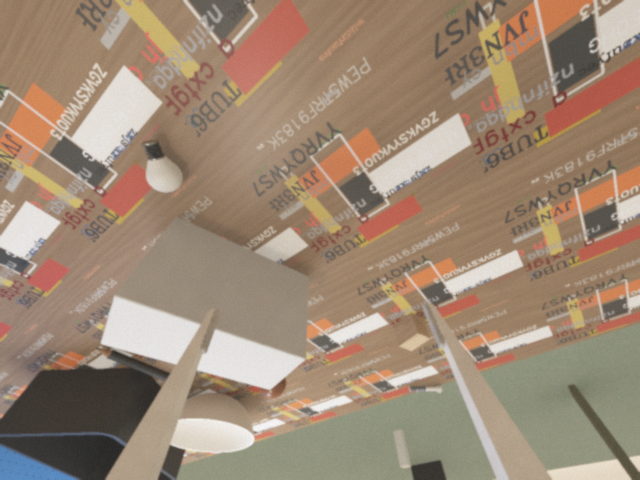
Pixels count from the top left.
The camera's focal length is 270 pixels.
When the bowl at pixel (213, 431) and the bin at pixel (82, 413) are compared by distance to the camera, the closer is the bin.
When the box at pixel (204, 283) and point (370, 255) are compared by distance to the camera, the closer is the box at pixel (204, 283).
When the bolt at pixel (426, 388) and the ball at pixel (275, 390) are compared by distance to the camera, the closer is the ball.
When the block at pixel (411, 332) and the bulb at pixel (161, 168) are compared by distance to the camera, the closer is the bulb.
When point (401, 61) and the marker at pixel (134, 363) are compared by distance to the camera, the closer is point (401, 61).
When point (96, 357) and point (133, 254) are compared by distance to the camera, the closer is point (133, 254).
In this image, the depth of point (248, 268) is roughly 26 cm.
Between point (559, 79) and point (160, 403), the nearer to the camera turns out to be point (160, 403).
